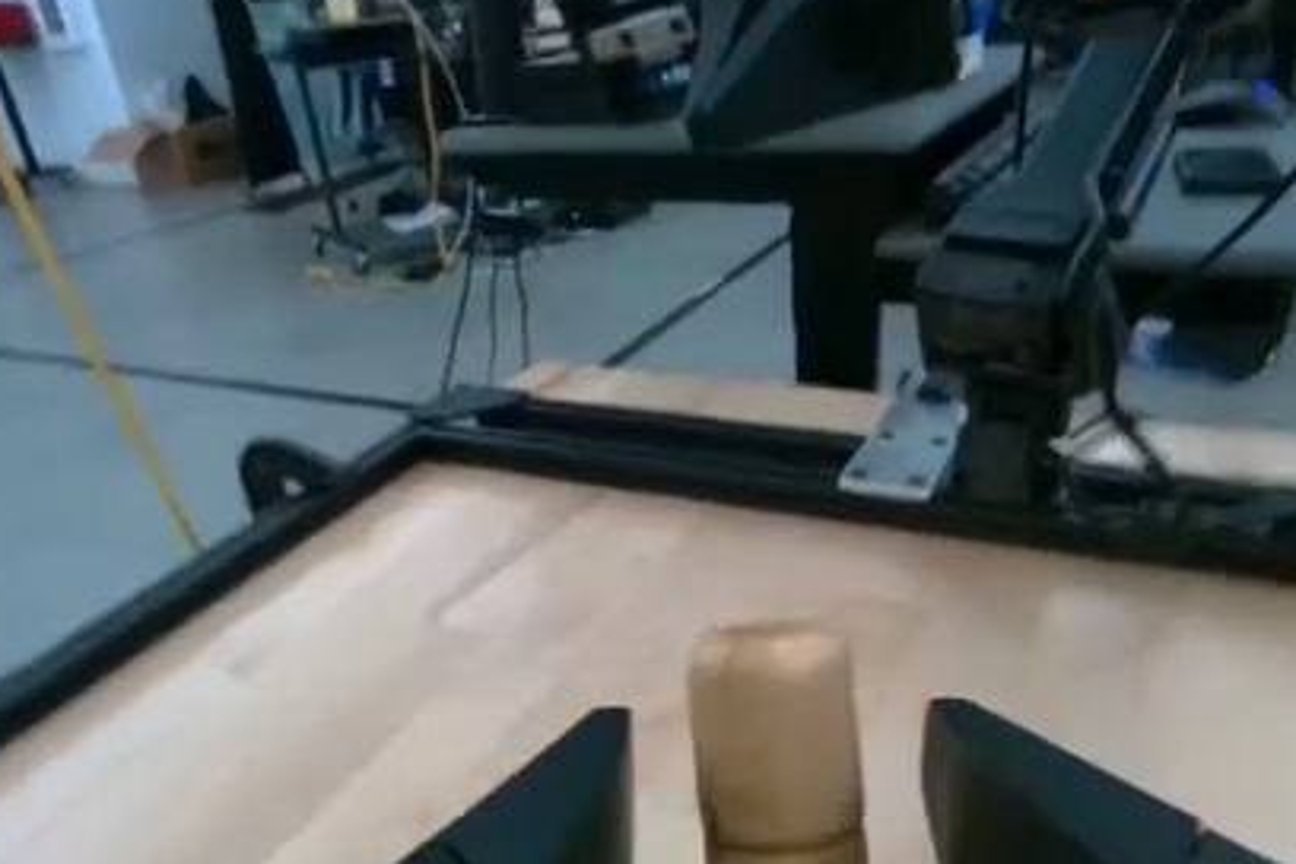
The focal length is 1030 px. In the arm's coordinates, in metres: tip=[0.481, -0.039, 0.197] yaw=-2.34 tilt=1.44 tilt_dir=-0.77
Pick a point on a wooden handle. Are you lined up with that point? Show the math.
Wooden handle: pixel (770, 671)
Where the gripper would land if lowered vertically: (770, 737)
Error right in the picture: about -0.001 m
Error up in the picture: about -0.004 m
Picture right, in the arm's axes = (cos(yaw), sin(yaw)) = (cos(-2.34), sin(-2.34)) = (-0.696, -0.718)
Picture up, in the arm's axes = (-sin(yaw), cos(yaw)) = (0.718, -0.696)
Move = error right * picture right + error up * picture up = -0.001 * (-0.696, -0.718) + (-0.004) * (0.718, -0.696) = (-0.002, 0.004) m
Goal = tip + move = (0.481, -0.039) + (-0.002, 0.004) = (0.479, -0.035) m
Distance to move = sqrt((-0.002)^2 + 0.004^2) = 0.004 m
Lined up (within 0.02 m)? 0.004 < 0.02, so yes
